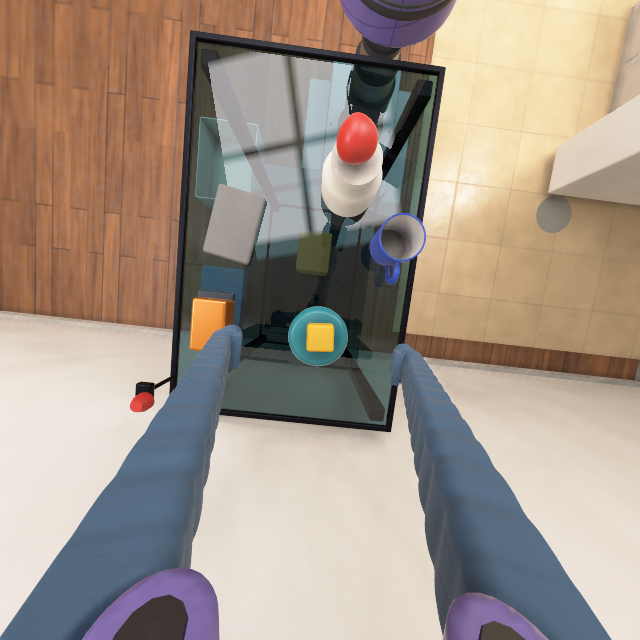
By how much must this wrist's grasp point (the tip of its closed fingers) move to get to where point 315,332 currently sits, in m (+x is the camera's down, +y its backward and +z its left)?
(-0.022, -0.071, 0.004)

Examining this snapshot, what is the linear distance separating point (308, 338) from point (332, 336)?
3.9cm

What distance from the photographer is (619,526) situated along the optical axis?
34.8 cm

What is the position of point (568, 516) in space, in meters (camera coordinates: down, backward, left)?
(0.304, -0.356, -0.384)

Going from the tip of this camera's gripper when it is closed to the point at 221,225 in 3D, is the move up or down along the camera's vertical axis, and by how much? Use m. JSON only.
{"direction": "up", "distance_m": 0.218}

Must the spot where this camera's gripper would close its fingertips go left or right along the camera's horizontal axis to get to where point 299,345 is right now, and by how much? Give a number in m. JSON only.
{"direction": "left", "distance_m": 0.033}

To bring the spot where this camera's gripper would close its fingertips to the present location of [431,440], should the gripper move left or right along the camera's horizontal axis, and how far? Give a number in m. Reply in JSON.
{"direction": "right", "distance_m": 0.052}

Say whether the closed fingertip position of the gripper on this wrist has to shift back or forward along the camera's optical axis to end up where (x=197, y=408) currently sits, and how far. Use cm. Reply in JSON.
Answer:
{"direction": "back", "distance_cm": 20.0}

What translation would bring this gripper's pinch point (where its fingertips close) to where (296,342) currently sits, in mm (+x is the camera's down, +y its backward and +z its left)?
(-2, -112, 38)

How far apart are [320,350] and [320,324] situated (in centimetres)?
4.2

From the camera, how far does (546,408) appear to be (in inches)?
31.72

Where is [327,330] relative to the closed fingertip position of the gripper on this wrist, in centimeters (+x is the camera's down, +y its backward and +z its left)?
(-2.5, -7.1, -1.6)

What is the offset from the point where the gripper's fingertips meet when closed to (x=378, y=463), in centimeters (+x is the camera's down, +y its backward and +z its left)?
(22.4, -12.6, -11.2)

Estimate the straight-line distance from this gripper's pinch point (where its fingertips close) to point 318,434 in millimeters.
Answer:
282

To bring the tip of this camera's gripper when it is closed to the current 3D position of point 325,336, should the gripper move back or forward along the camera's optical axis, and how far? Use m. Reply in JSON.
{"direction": "forward", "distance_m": 0.072}

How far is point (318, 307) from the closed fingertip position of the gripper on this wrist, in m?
0.13

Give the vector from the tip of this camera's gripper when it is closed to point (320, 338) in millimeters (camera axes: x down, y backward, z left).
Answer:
(-12, -72, -4)

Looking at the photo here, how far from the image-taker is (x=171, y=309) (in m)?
1.30

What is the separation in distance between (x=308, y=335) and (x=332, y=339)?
0.04 meters

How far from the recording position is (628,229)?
50.86 inches
